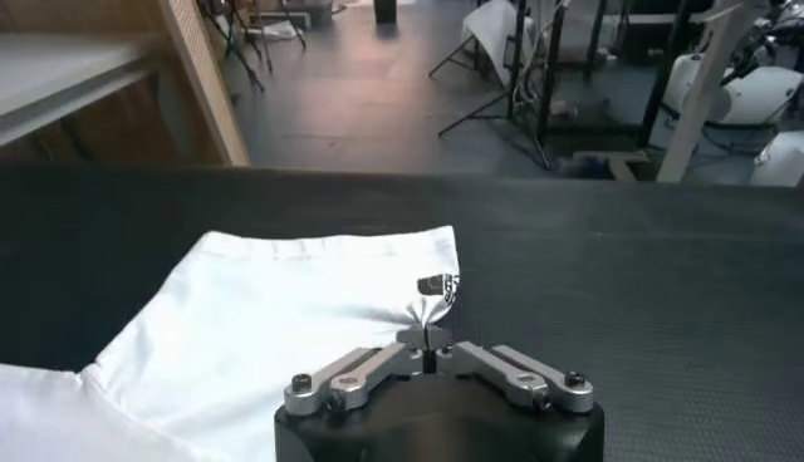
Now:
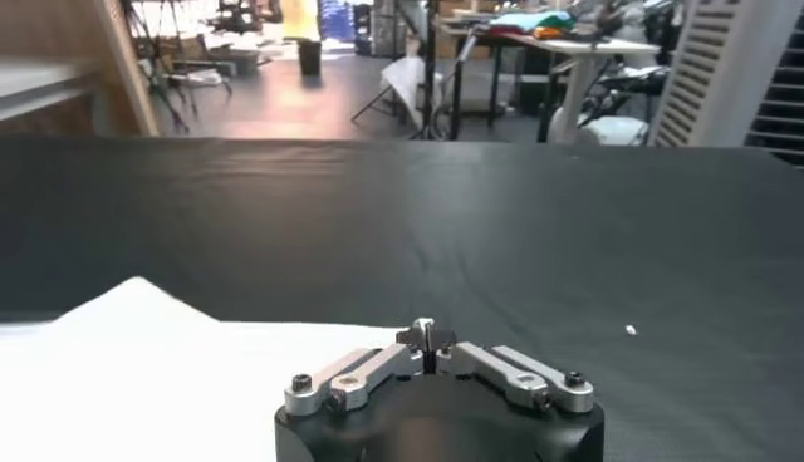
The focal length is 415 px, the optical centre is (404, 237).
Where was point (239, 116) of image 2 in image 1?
[313, 72]
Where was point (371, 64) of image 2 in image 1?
[451, 8]
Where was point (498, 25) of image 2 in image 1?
out of view
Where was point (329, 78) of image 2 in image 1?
[406, 26]
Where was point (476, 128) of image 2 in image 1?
[570, 83]
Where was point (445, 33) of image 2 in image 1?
out of view
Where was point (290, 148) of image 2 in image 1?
[365, 194]
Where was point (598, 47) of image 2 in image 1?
out of view
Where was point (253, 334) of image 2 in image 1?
out of view
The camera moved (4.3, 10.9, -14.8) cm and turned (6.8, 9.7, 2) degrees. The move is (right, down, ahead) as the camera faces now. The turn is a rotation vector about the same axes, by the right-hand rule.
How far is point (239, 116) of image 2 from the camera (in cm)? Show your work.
In image 1: (313, 72)
Lens distortion: small
Without the rotation = (313, 72) rotated by (-6.8, -9.7, -2) degrees = (236, 124)
Shift in y = 124 - 116 = 8 px, too small to triangulate
Depth by eye ~ 332.6 cm
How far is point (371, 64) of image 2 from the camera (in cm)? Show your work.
In image 1: (451, 8)
Lens distortion: small
Without the rotation = (451, 8) rotated by (-6.8, -9.7, -2) degrees = (373, 69)
Shift in y = 69 - 64 = 5 px, too small to triangulate
Depth by eye ~ 528.1 cm
